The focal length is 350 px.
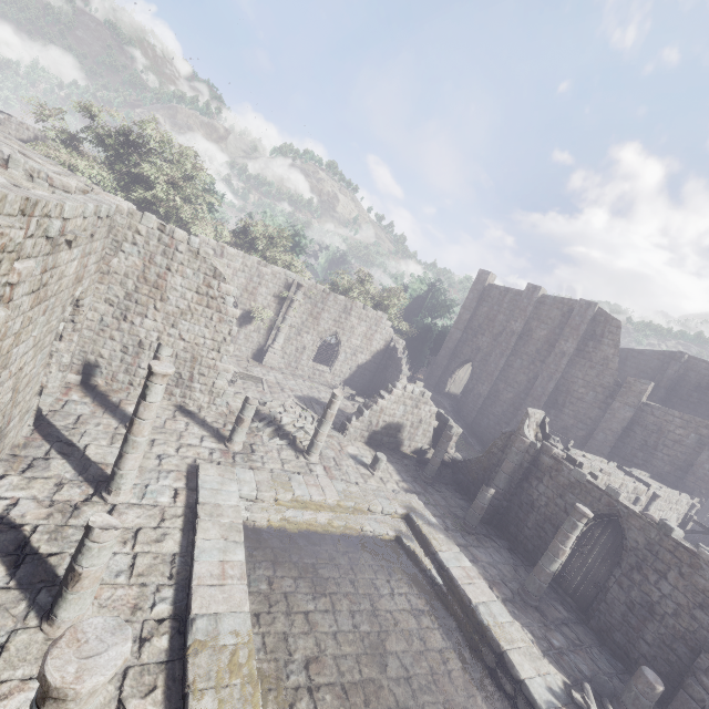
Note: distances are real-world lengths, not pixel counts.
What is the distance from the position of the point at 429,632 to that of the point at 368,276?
27587mm

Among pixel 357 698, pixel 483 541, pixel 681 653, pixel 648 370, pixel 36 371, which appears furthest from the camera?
pixel 648 370

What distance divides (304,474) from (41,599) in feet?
28.4

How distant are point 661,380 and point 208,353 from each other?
3497 centimetres

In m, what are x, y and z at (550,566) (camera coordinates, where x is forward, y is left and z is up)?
(12.45, -6.87, -7.45)

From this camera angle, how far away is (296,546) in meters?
11.0

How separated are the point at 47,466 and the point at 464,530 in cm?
1533

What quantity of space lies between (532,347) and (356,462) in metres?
19.3

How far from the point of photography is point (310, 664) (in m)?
7.88

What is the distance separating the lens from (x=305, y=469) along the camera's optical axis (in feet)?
48.7

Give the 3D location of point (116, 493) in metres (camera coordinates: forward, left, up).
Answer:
(9.36, 6.27, -3.67)

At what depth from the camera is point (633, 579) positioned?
12.5 meters

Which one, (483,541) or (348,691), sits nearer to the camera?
(348,691)

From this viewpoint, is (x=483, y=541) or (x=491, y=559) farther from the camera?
(x=483, y=541)

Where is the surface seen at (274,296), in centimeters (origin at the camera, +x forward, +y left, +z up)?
(2520, 571, 413)

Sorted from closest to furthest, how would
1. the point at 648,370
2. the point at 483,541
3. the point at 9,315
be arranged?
1. the point at 9,315
2. the point at 483,541
3. the point at 648,370

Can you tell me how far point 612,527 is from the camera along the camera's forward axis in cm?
1375

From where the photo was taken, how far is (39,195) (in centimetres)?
710

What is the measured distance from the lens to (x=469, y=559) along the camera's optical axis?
44.8 ft

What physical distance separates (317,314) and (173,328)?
13325 mm

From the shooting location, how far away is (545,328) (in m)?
28.4

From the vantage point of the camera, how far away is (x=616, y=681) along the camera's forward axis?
36.4 feet

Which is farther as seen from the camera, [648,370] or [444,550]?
[648,370]
